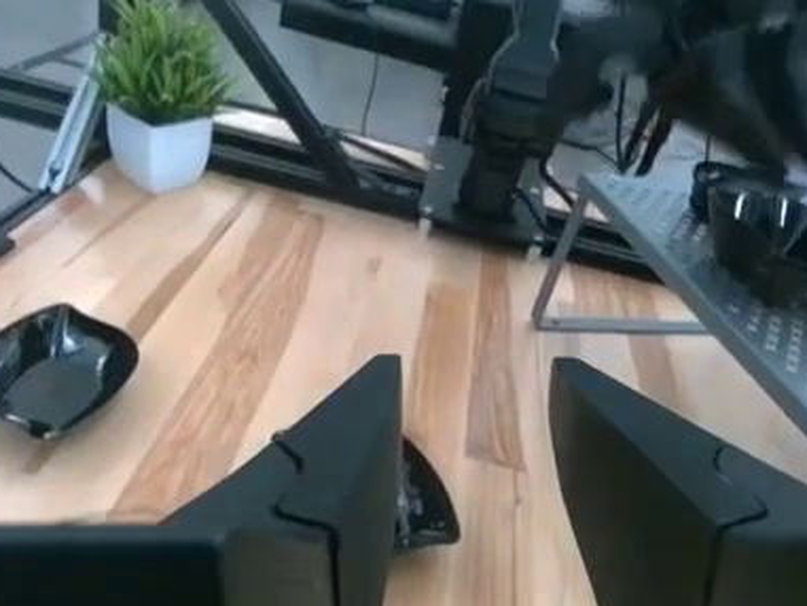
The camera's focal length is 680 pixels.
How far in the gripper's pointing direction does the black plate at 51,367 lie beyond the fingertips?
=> Approx. 251 millimeters.
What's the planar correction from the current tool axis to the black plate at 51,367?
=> 221 millimeters to the left and 140 millimeters down.
